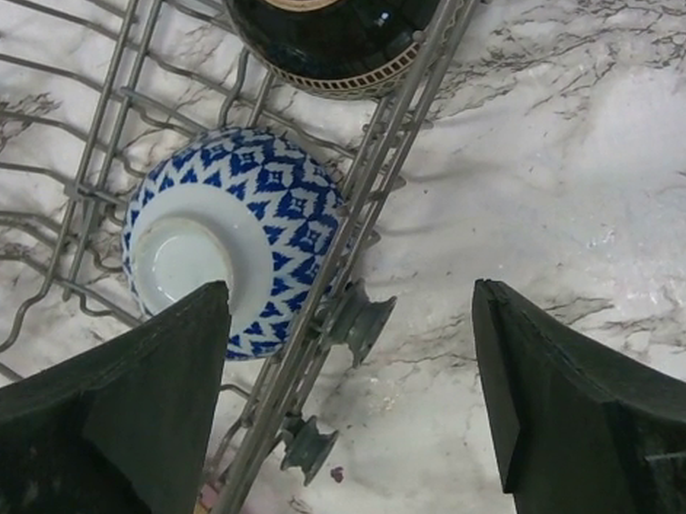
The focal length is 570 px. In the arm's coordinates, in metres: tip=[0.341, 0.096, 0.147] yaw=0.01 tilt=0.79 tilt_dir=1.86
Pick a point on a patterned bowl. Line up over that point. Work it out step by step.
Patterned bowl: at (236, 210)
Going straight down, the gripper lands at: (439, 229)
Gap right in the image ≈ -0.073 m
Gap up in the image ≈ 0.015 m
Image right, in the arm's axes = (cos(yaw), sin(yaw)) = (cos(0.01), sin(0.01)) = (1.000, 0.010)
Image up, in the arm's axes = (-sin(yaw), cos(yaw)) = (-0.010, 1.000)
Move = gap right * image right + gap up * image up = -0.073 * (1.000, 0.010) + 0.015 * (-0.010, 1.000) = (-0.073, 0.014) m
Goal = tip + move = (0.341, 0.096) + (-0.073, 0.014) = (0.268, 0.110) m
Distance to move = sqrt((-0.073)^2 + 0.014^2) = 0.074 m
Lined up already (within 0.02 m)? 0.074 >= 0.02, so no
